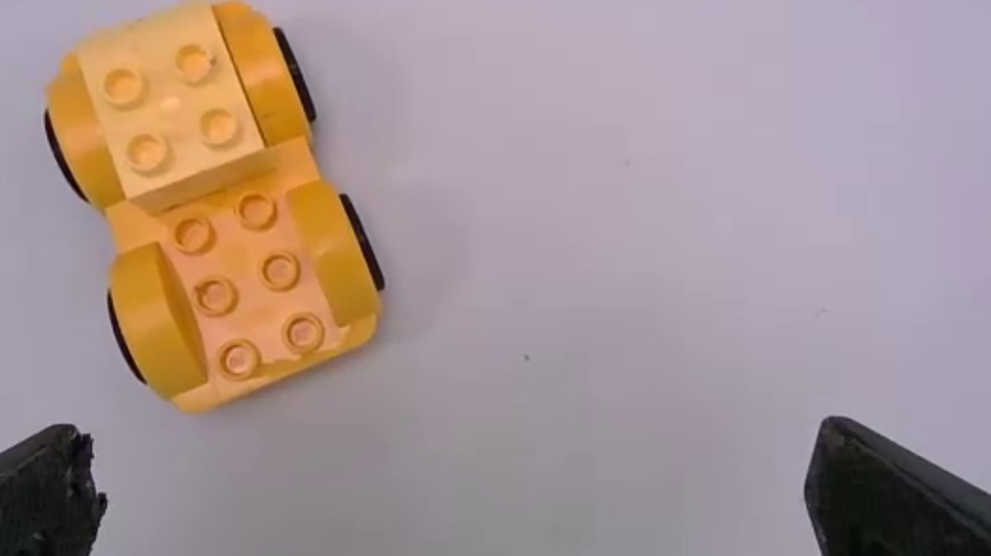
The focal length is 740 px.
In its own frame, the gripper should go toward the paler yellow block at column 172, row 102 by 6 cm to the left and 2 cm up.
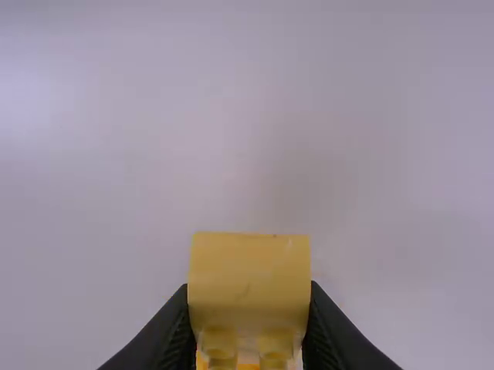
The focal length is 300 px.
In its own frame, the gripper should go toward the yellow block at column 248, row 278 by 0 cm to the left and 2 cm up.
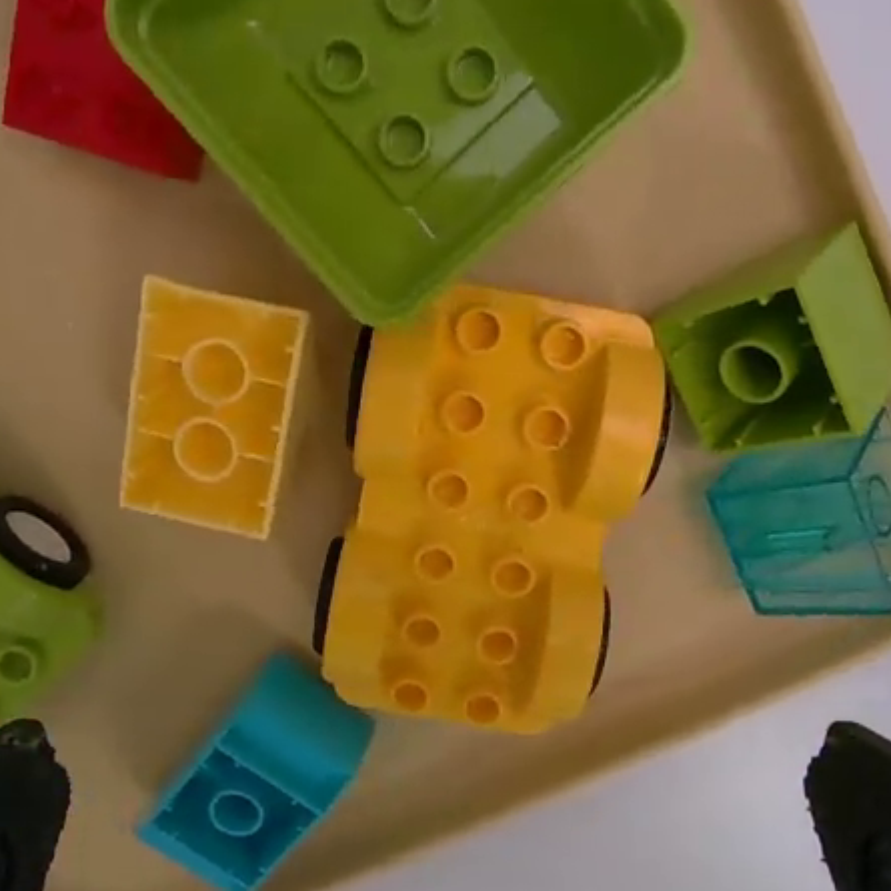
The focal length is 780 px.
In its own frame, the gripper should go toward the green box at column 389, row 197 by 1 cm to the left and 6 cm up.
